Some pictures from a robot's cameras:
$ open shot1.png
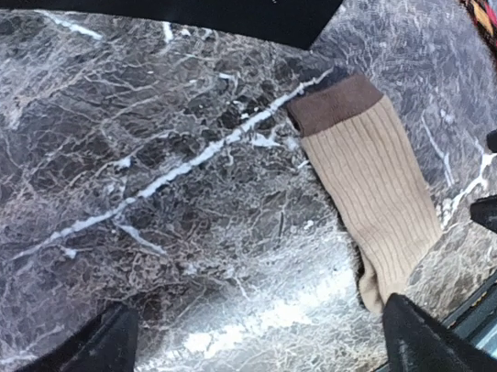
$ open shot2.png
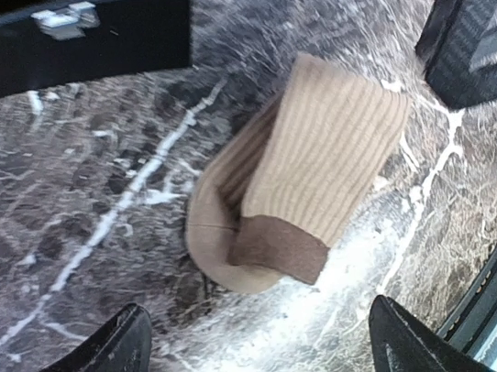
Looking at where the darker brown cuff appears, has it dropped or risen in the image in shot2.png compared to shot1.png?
dropped
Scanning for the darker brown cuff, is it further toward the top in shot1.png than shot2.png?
yes
